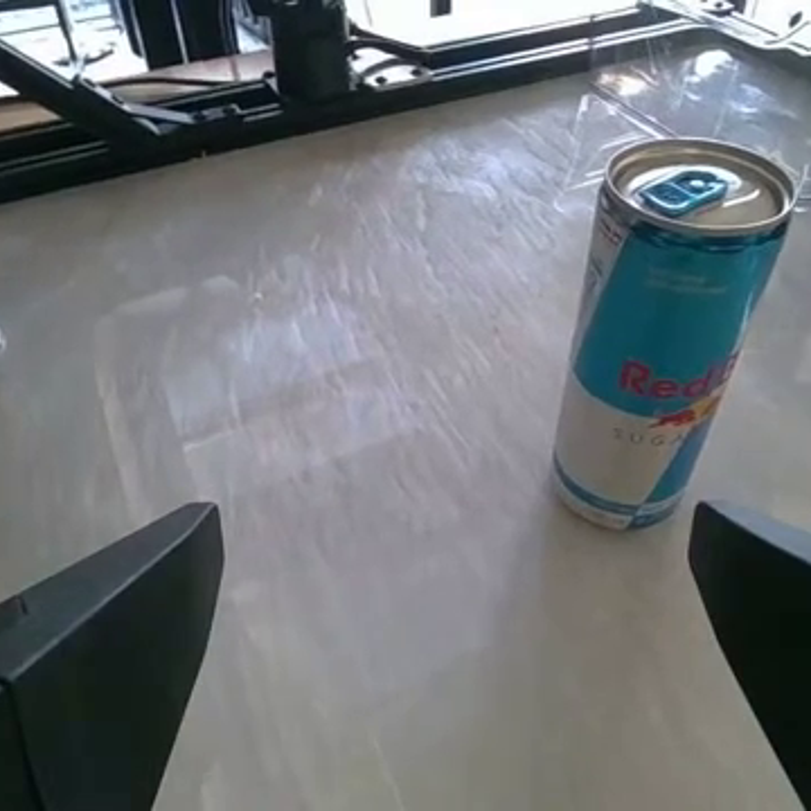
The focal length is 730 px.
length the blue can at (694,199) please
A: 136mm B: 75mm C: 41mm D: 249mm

A

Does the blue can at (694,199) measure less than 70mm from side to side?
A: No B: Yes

B

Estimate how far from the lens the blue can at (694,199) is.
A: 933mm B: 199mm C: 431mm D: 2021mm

B

